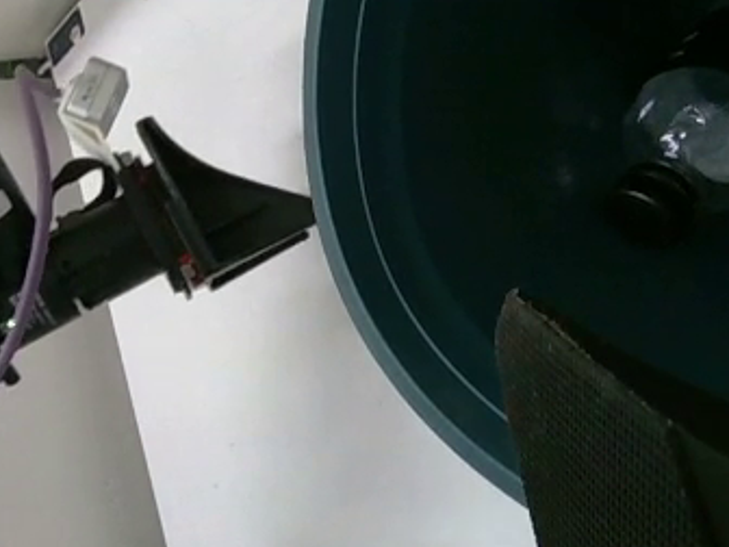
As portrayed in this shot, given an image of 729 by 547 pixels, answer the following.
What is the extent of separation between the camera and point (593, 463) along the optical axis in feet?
0.357

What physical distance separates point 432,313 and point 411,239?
2.8 cm

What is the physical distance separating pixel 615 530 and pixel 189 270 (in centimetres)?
42.3

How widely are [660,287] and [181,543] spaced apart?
0.791 meters

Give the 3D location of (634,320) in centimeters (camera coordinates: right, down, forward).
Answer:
(9.9, 1.7, 32.8)

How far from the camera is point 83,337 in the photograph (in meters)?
1.084

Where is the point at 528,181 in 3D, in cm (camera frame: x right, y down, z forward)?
(6.4, -3.7, 34.1)

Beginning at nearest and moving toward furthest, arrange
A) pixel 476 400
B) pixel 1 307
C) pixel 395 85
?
pixel 476 400
pixel 395 85
pixel 1 307

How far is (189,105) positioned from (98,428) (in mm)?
486

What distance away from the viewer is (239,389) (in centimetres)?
83.2

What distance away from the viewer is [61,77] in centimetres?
100.7

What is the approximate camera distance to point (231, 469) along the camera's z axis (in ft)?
2.863

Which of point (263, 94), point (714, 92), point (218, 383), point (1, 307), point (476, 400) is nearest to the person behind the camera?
point (476, 400)

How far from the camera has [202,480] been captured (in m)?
0.926

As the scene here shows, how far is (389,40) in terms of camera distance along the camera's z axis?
0.291 meters

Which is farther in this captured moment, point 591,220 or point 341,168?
point 591,220

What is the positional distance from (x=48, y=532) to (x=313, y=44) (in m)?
0.912

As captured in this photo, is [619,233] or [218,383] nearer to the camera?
[619,233]

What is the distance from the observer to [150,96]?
0.857m

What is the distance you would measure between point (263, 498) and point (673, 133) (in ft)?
1.979

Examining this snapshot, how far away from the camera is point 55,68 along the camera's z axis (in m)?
1.013

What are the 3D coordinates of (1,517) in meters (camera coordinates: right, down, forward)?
(-0.429, 0.288, 0.984)

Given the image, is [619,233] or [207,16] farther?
[207,16]
